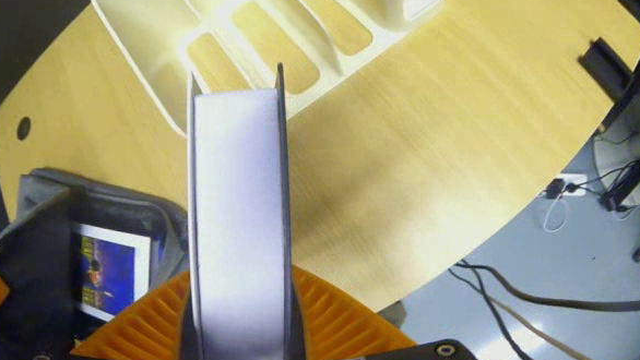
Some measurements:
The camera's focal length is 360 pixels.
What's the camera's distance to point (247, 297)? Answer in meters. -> Roughly 0.107 m.
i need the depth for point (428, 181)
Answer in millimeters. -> Close to 365 mm.
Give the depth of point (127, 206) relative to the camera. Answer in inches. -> Roughly 16.0 in from the viewpoint.
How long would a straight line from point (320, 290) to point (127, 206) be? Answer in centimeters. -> roughly 37.2 cm
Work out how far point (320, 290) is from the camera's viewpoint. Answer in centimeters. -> Maybe 12.9 cm.
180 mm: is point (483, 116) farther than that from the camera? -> yes
